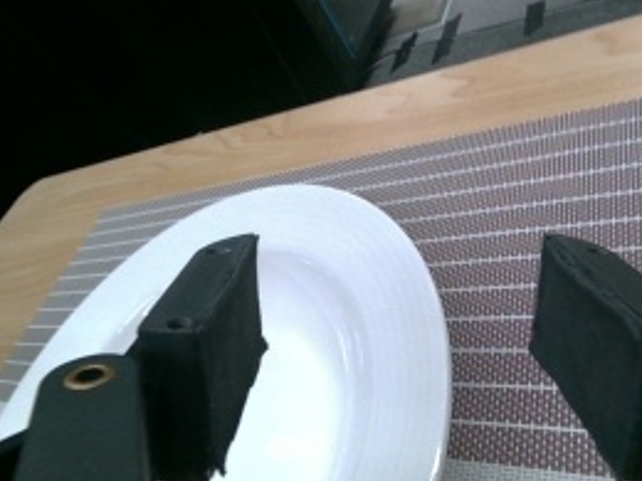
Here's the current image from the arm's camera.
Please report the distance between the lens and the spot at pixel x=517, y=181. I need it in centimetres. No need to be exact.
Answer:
around 22 centimetres
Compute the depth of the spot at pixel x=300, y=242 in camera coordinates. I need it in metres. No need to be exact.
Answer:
around 0.22 metres
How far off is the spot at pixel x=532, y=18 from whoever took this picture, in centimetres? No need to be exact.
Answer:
around 130 centimetres
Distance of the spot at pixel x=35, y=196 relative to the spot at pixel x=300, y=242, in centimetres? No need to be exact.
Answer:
around 40 centimetres
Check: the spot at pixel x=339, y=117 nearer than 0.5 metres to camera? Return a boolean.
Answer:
true
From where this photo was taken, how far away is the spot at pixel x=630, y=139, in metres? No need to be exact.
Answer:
around 0.20 metres
